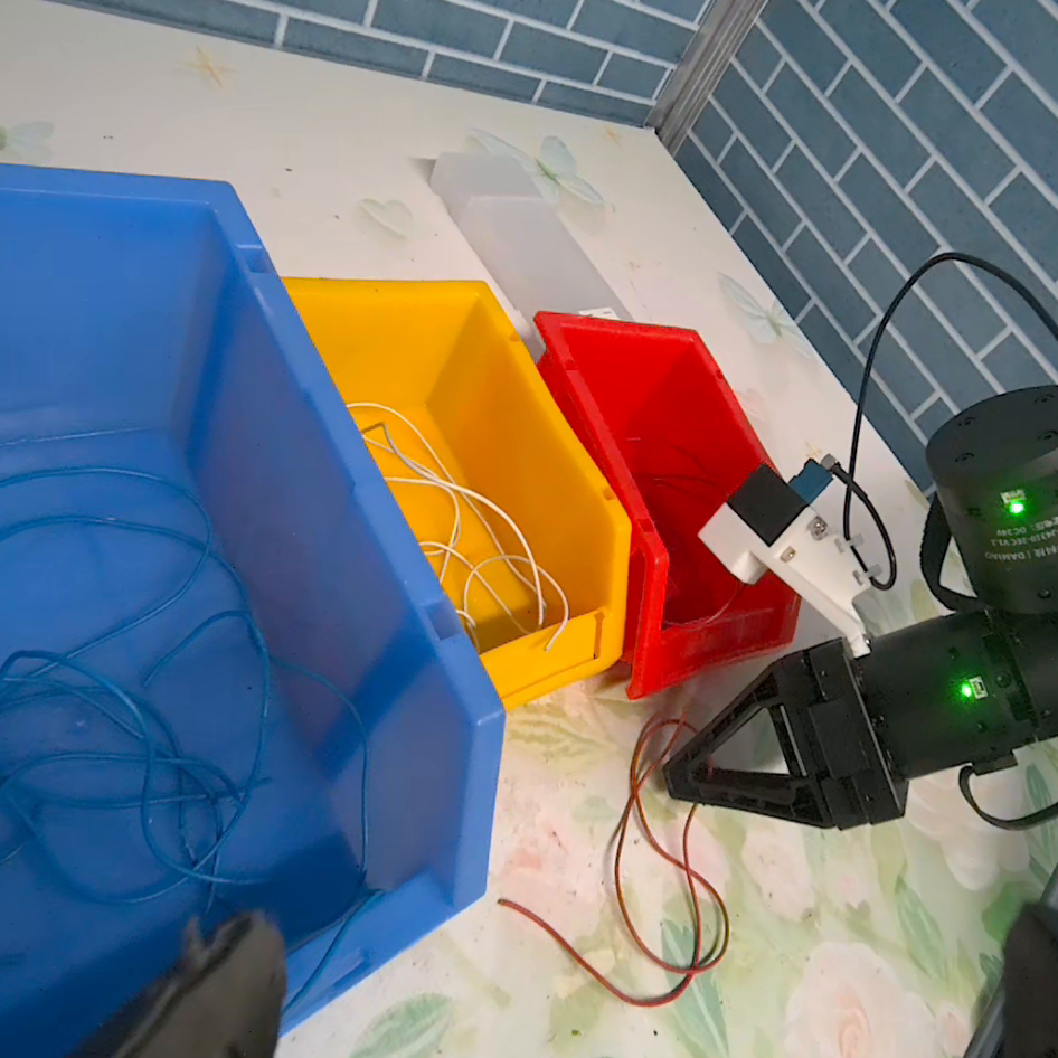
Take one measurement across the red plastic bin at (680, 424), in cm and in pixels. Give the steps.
Real span ~ 17.9 cm
Edges: (628, 322), (722, 662)
Span in the image = sqrt((722 - 628)**2 + (662 - 322)**2) = 353 px
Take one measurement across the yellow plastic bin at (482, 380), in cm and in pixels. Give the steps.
Real span ~ 18.7 cm
Edges: (390, 281), (600, 674)
Span in the image = sqrt((600 - 390)**2 + (674 - 281)**2) = 446 px
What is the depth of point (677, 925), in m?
0.324
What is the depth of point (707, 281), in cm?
66.4
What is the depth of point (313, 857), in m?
0.263
